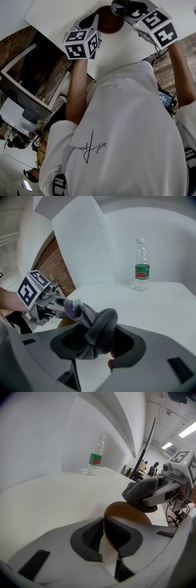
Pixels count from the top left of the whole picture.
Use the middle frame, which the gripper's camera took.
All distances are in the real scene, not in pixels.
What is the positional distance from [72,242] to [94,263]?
236mm

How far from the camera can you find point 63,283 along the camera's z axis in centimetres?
97.0

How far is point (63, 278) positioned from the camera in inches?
35.09

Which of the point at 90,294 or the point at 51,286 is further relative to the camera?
the point at 90,294

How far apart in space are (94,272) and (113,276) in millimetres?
140

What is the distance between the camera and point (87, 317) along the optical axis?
0.286 feet

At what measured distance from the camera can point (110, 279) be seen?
40.6 centimetres

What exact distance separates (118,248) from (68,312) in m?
0.55

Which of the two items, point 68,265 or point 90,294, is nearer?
point 90,294

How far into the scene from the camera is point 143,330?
6.2 centimetres

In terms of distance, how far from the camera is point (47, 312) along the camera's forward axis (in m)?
0.13

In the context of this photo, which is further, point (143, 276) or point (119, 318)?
point (143, 276)

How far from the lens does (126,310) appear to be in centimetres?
19.7

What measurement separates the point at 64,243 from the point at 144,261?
0.57m

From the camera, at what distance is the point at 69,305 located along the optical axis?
3.76 inches

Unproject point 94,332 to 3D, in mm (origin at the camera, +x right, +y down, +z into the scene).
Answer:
(-4, 56, 77)

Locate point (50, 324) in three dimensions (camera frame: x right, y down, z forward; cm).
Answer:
(-23.5, 15.3, 22.6)
